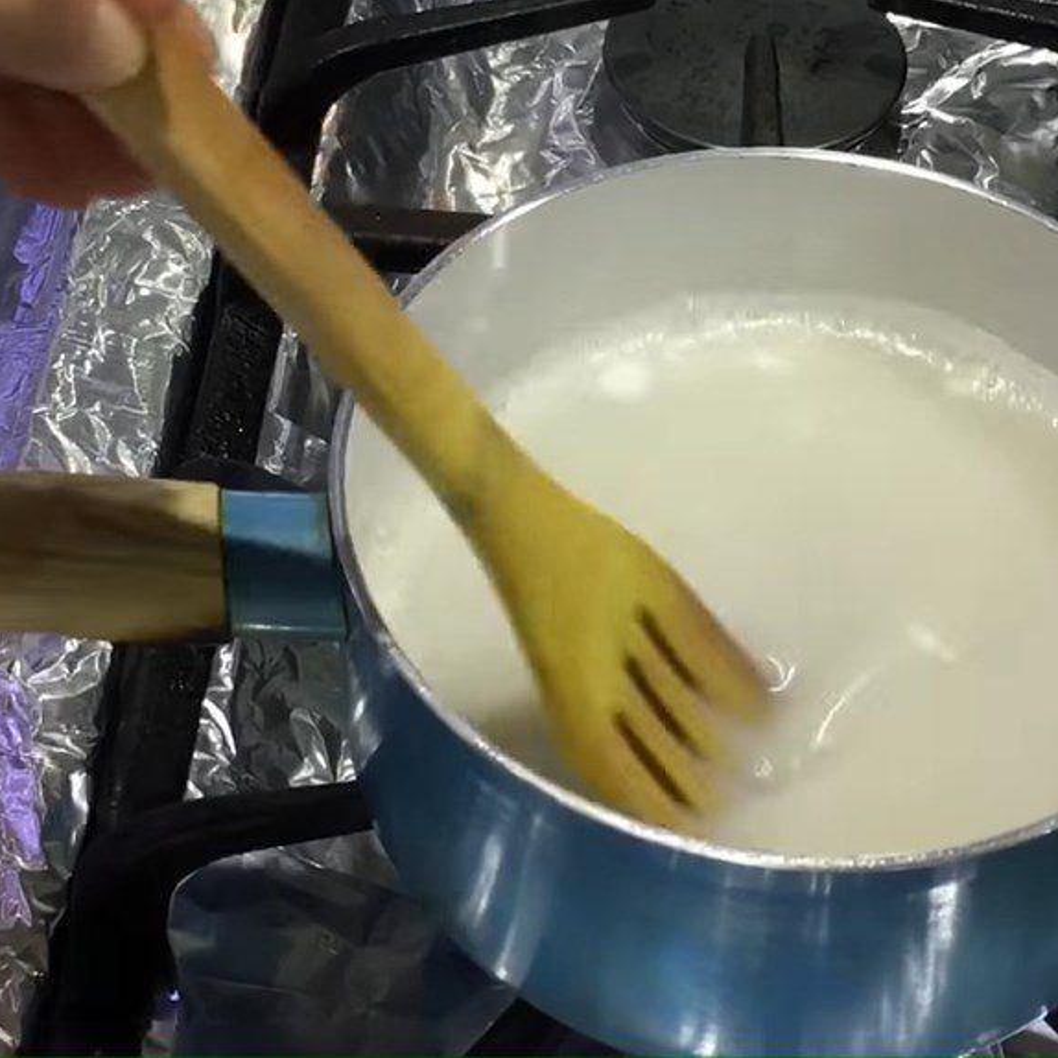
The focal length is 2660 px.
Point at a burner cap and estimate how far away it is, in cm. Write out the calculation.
Position in the image: (714, 58)
Opposite edges: (603, 54), (902, 61)
Span in pixels = sqrt((902 - 603)^2 + (61 - 54)^2) = 299 px
True span: about 7.4 cm
Distance = focal length * true span / span in pixels = 2660 * 7.4 / 299 = 65.8 cm
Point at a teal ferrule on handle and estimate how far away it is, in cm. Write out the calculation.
Position in the image: (281, 566)
Opposite edges: (255, 493), (305, 638)
Span in pixels = sqrt((305 - 255)^2 + (638 - 493)^2) = 153 px
True span: about 2.9 cm
Distance = focal length * true span / span in pixels = 2660 * 2.9 / 153 = 50.4 cm
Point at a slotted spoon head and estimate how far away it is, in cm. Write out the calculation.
Position in the image: (620, 655)
Opposite edges: (513, 481), (716, 810)
Span in pixels = sqrt((716 - 513)^2 + (810 - 481)^2) = 387 px
True span: about 7.2 cm
Distance = focal length * true span / span in pixels = 2660 * 7.2 / 387 = 49.5 cm
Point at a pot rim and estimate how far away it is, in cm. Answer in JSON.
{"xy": [830, 863], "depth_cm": 44.1}
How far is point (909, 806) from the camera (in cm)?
51.4
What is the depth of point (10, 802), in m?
0.55
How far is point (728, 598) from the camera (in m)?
0.56
